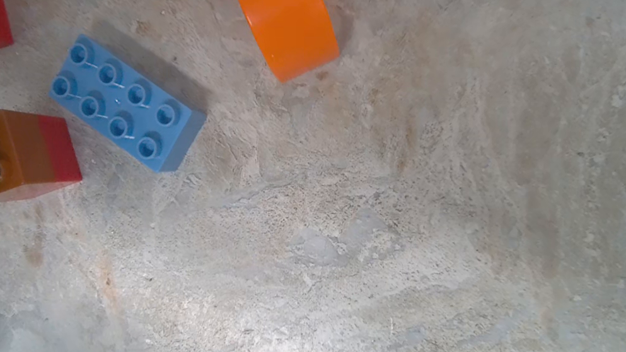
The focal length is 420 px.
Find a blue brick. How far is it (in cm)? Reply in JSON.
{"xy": [98, 88], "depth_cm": 19.7}
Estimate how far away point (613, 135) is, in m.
0.195
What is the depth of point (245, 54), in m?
0.210
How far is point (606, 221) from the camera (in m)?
0.196
